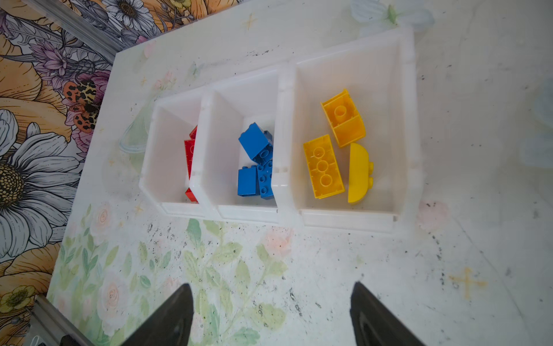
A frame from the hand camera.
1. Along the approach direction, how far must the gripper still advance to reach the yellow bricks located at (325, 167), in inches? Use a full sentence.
The axial distance from the jaws to the yellow bricks located at (325, 167) is 5.7 inches.
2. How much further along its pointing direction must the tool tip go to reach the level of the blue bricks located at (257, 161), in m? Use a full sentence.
The along-axis distance from the fingertips to the blue bricks located at (257, 161) works out to 0.180 metres.
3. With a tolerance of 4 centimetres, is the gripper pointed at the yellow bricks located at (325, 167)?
No.
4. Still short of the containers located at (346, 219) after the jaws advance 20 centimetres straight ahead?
No.
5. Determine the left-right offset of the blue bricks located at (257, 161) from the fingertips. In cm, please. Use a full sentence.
The arm's lateral step to align the jaws with the blue bricks located at (257, 161) is 2.1 centimetres left.
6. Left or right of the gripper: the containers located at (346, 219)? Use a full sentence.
To center on the containers located at (346, 219), the arm must translate right.
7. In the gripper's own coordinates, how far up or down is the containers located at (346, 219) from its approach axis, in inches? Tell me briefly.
Move 1.4 inches down.
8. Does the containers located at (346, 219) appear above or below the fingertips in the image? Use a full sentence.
In the image, the containers located at (346, 219) is above the fingertips.
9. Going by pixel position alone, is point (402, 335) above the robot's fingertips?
No.
